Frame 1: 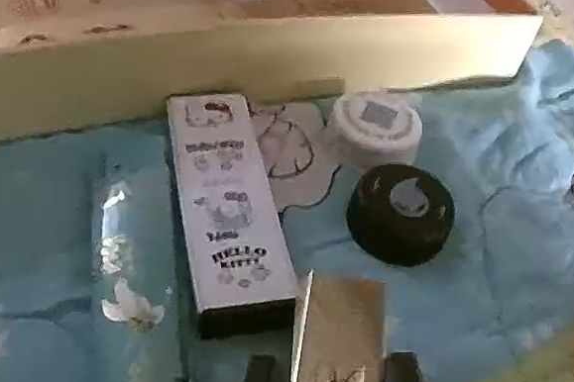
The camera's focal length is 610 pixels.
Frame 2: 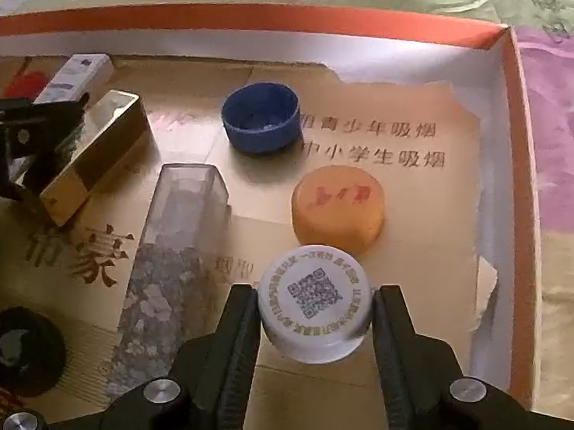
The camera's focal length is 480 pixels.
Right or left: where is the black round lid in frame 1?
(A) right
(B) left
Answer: A
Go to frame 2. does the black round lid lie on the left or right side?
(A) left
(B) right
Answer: A
